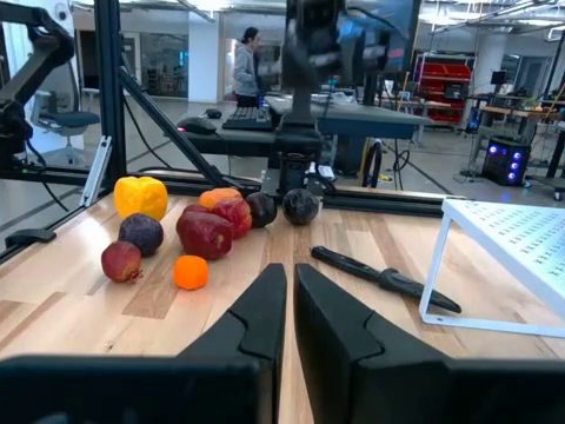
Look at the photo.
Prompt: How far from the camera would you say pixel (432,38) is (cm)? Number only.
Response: 466.5

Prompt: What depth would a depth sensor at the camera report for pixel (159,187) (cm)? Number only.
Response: 58.2

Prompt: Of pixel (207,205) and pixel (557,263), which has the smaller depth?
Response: pixel (557,263)

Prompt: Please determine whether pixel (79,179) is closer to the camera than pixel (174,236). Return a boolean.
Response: False

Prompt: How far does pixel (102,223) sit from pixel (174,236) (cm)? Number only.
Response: 12.5

